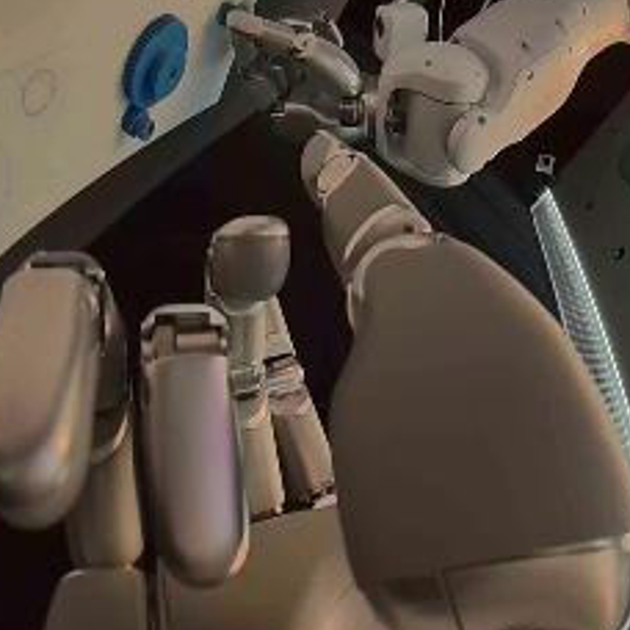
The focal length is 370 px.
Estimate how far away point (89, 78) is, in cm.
18.6
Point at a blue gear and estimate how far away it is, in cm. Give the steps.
Pixel: (156, 62)
Edges: (136, 103), (177, 21)
Size in the image = sqrt((177 - 136)^2 + (103 - 21)^2) = 92 px
True size ≈ 5.5 cm
Depth = focal length * true size / size in the image = 370 * 5.5 / 92 = 22.1 cm
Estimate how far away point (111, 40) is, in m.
0.18
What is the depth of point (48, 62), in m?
0.15
